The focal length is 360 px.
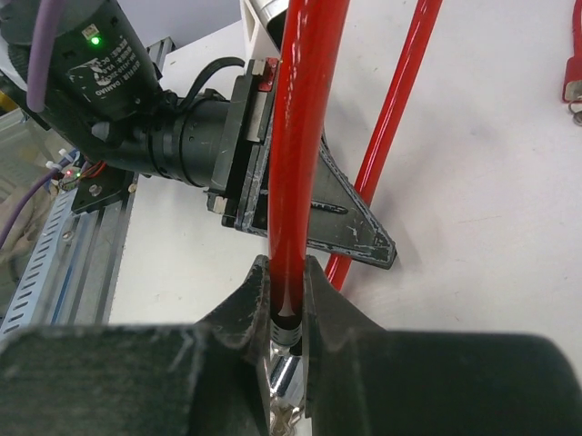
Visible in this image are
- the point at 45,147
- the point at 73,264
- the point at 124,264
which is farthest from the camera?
the point at 45,147

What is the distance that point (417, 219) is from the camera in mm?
231

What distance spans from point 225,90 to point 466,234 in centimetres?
33.3

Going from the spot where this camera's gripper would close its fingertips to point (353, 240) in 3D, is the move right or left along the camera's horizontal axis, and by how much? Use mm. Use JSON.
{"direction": "right", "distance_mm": 34}

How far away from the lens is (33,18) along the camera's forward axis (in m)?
0.165

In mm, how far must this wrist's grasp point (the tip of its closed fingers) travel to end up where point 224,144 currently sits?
82

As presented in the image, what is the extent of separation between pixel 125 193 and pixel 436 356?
0.395m

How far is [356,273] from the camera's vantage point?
22.3cm

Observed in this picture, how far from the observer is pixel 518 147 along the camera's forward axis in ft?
0.776

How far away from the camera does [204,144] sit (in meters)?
0.209

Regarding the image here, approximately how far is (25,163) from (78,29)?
75.0cm

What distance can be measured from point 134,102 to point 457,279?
0.212 m

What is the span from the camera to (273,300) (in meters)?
0.121

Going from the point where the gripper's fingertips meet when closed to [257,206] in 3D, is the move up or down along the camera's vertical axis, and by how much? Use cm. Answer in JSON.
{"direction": "up", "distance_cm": 2.5}

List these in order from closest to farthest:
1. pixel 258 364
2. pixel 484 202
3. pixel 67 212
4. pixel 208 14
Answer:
pixel 258 364, pixel 484 202, pixel 67 212, pixel 208 14

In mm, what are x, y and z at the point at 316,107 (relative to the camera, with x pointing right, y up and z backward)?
(6, 27, -86)

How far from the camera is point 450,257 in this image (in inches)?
8.18

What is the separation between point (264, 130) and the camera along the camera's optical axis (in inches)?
7.69

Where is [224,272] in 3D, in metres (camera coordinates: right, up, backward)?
(-0.050, -0.039, -0.261)

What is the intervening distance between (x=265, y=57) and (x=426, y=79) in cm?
17.8

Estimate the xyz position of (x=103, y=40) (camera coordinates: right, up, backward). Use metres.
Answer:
(-0.094, 0.089, -0.173)

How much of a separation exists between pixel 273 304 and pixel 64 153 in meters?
0.483

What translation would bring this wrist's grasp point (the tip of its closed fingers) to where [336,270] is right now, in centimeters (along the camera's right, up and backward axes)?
(2.7, -1.1, -5.5)

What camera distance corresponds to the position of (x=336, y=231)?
0.637 feet

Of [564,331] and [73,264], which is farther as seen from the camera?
[73,264]

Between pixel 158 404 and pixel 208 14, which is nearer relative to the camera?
pixel 158 404

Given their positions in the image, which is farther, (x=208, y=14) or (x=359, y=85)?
(x=208, y=14)
